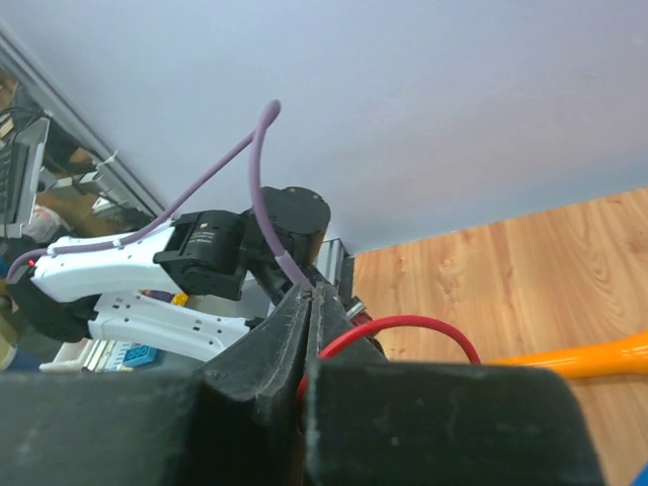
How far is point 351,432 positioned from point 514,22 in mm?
636

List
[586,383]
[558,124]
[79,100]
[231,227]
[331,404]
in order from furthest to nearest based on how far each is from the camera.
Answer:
[79,100]
[558,124]
[586,383]
[231,227]
[331,404]

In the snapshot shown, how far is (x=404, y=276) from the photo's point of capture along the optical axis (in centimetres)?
73.3

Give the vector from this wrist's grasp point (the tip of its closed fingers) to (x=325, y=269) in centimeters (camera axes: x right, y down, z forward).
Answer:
(0.8, 3.4, 67.6)

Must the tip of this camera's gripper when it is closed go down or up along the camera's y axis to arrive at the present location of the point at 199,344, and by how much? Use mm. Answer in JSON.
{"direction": "down", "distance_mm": 111}

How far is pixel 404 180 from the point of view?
0.742 metres

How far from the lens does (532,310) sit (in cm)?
59.5

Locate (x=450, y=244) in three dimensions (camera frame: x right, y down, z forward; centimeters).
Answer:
(21.4, 0.3, 73.8)

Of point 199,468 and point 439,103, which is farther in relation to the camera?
point 439,103

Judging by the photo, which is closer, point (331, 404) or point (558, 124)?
point (331, 404)

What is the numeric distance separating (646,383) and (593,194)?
0.342 metres

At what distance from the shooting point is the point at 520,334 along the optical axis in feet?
1.902

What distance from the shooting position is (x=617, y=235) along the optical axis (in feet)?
2.014

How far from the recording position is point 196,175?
78.8 cm

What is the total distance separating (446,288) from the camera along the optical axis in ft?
2.236

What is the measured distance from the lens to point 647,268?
1.846 feet

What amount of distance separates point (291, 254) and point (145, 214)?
56.4 centimetres

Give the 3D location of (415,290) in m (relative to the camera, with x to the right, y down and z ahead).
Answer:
(0.149, 0.076, 0.706)

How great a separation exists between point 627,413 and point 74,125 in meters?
0.865

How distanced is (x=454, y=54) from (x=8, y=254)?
775 mm

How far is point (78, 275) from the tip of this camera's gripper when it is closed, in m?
0.406

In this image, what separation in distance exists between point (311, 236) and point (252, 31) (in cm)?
36.6

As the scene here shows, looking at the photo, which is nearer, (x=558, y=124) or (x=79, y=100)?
(x=558, y=124)

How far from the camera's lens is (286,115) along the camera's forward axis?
0.680m

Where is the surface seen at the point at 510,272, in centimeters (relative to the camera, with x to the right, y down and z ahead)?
(28.1, 4.5, 64.9)

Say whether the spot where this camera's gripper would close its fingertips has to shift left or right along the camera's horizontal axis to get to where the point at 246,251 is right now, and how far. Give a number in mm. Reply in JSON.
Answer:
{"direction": "left", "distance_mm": 68}

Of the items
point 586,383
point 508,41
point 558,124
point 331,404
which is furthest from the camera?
point 558,124
